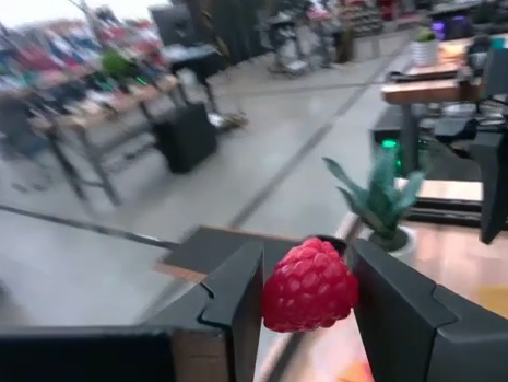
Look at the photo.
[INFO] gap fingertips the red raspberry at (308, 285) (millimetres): 18
